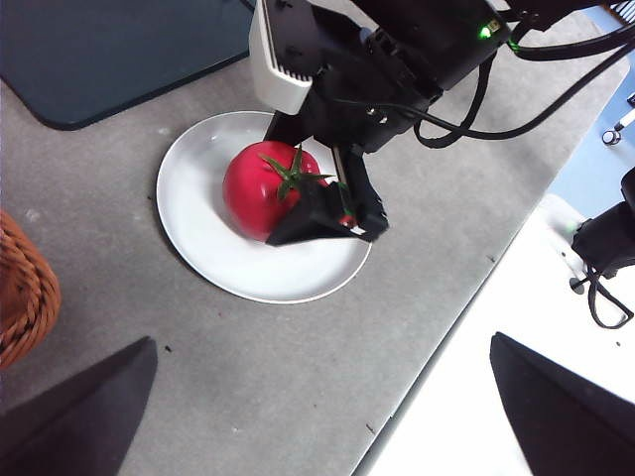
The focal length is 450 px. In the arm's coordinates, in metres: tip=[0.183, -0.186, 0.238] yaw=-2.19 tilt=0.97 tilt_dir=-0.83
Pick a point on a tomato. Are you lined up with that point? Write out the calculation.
Tomato: pixel (253, 189)
Where the gripper would land if lowered vertically: (230, 457)
Gap right in the picture ≈ -0.012 m (measured in the arm's xy plane; from this camera angle, the point appears right of the landing spot)
Gap up in the picture ≈ 0.166 m
Picture right, in the arm's axes = (cos(yaw), sin(yaw)) = (cos(-2.19), sin(-2.19)) = (-0.580, -0.814)
Picture up, in the arm's axes = (-sin(yaw), cos(yaw)) = (0.814, -0.580)
Move = gap right × picture right + gap up × picture up = -0.012 × (-0.580, -0.814) + 0.166 × (0.814, -0.580) = (0.142, -0.087) m
Target = tip + move = (0.183, -0.186) + (0.142, -0.087) = (0.325, -0.273) m
Distance to move = √(0.142² + (-0.087)²) = 0.167 m
Lined up (within 0.02 m)? 0.167 ≥ 0.02, so no
